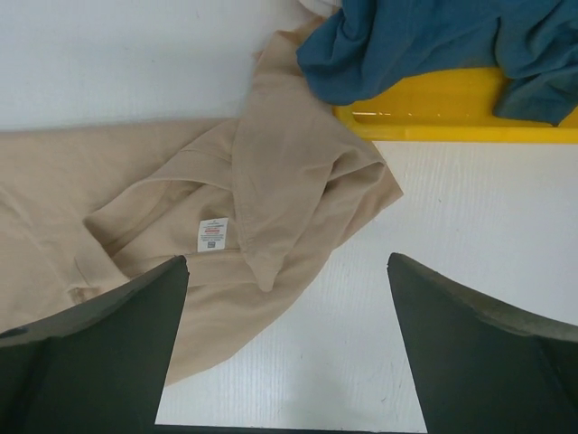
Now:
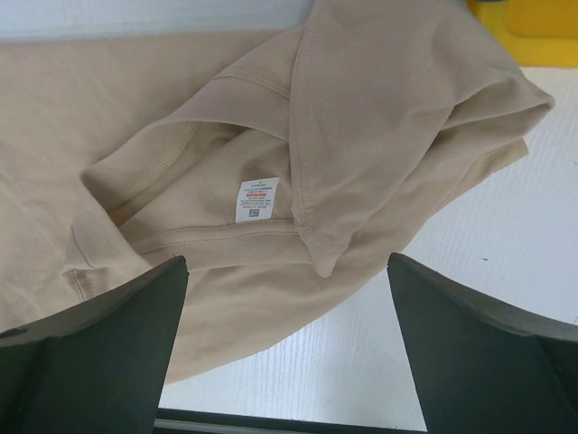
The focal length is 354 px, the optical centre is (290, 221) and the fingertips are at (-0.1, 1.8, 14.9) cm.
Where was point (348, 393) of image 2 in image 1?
[297, 399]
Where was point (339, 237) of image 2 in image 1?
[273, 259]
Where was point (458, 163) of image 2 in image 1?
[348, 202]
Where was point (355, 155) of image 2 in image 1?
[278, 200]
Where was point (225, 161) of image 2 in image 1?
[188, 207]
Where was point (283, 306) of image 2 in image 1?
[237, 318]
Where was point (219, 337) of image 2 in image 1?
[187, 349]
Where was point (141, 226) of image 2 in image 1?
[126, 257]
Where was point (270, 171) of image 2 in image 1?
[222, 213]
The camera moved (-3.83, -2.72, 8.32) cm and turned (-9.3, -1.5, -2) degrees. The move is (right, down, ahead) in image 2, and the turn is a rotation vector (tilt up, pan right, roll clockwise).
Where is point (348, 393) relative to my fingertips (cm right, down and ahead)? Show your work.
Match in image 1: (297, 399)
Lens distortion: small
With the camera's turn undone = (297, 399) rotated by (9.3, 1.5, 2) degrees = (301, 332)
Shift in y = 332 - 393 = -61 px
Pixels from centre = 332 - 221 = 111 px
Depth = (focal length * move down - pixels from centre * move ahead) / shift = (354 * (-2.72) - 111 * 8.32) / (-61) = (-962.88 - 923.52) / (-61) = -1886.4 / (-61) = 30.9 cm
Right of the camera = (x - centre x) * depth / focal length = (348 - 290) * 30.9 / 354 = 5.1 cm
Down from the camera = (y - centre y) * depth / focal length = (393 - 221) * 30.9 / 354 = 15.0 cm
From the fingertips = (right, down, depth) - fingertips = (5.1, 15.0, 30.9) - (-0.1, 1.8, 14.9) = (5.2, 13.2, 16.0) cm
Would the fingertips close on that exact spot? no
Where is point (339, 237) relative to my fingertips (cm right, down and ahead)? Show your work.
Match in image 1: (273, 259)
Lens distortion: small
With the camera's turn undone = (273, 259) rotated by (9.3, 1.5, 2) degrees = (282, 201)
Shift in x = 282 - 339 = -57 px
Pixels from centre = 282 - 290 = -8 px
Depth = (focal length * move right - pixels from centre * move ahead) / shift = (354 * (-3.83) - (-8) * 8.32) / (-57) = (-1355.82 - (-66.56)) / (-57) = -1289.26 / (-57) = 22.6 cm
Right of the camera = (x - centre x) * depth / focal length = (339 - 290) * 22.6 / 354 = 3.1 cm
Down from the camera = (y - centre y) * depth / focal length = (237 - 221) * 22.6 / 354 = 1.0 cm
From the fingertips = (right, down, depth) - fingertips = (3.1, 1.0, 22.6) - (-0.1, 1.8, 14.9) = (3.2, -0.8, 7.7) cm
Would the fingertips close on that exact spot? no
